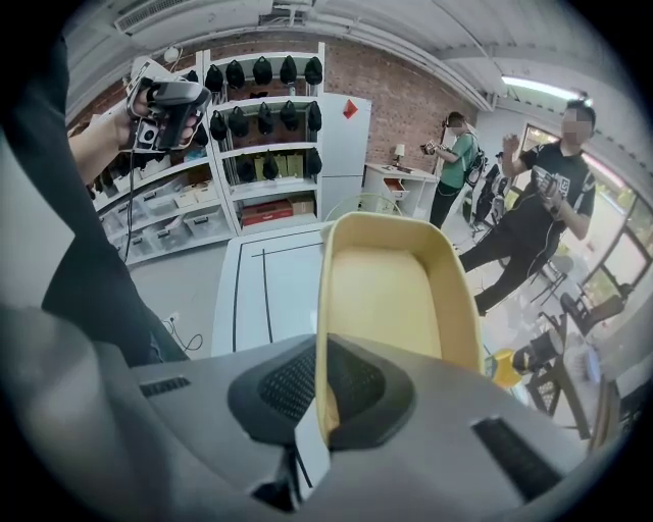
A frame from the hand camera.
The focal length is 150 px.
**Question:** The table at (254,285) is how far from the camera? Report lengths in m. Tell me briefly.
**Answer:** Estimated at 0.35 m.

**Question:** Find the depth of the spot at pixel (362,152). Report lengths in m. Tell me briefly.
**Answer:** I'd say 1.44 m.

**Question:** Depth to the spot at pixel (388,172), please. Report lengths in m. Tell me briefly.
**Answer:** Somewhere near 1.72 m.

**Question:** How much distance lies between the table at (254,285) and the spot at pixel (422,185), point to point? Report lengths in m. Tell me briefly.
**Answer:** My estimate is 2.56 m.

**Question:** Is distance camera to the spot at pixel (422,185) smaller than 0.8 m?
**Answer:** No

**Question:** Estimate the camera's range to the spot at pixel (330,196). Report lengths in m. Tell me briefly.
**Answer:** 1.69 m or so.

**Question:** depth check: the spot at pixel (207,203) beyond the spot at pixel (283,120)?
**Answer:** Yes

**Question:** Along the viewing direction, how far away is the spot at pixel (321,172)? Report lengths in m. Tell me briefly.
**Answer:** Maybe 1.48 m.

